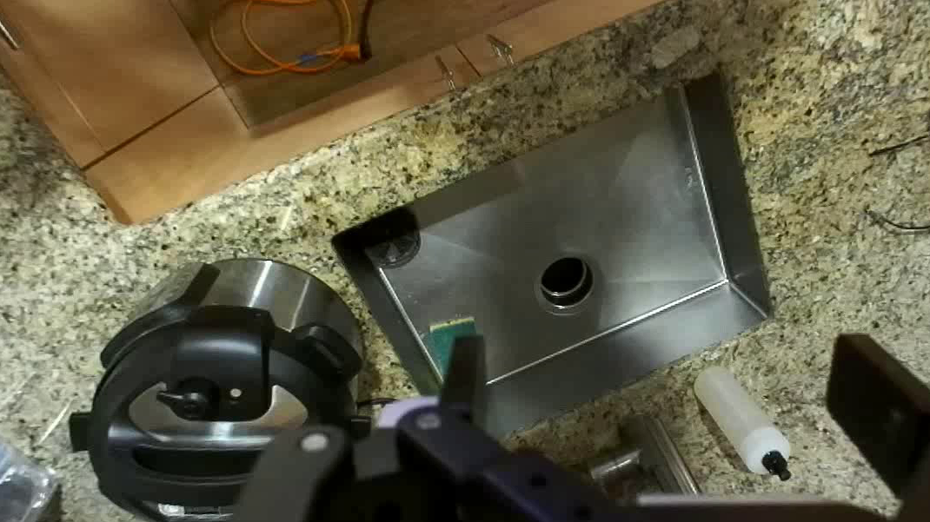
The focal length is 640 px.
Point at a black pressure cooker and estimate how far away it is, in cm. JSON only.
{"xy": [231, 360], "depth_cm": 54.5}
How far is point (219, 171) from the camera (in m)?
0.898
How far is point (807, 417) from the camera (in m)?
0.974
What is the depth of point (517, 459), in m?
0.096
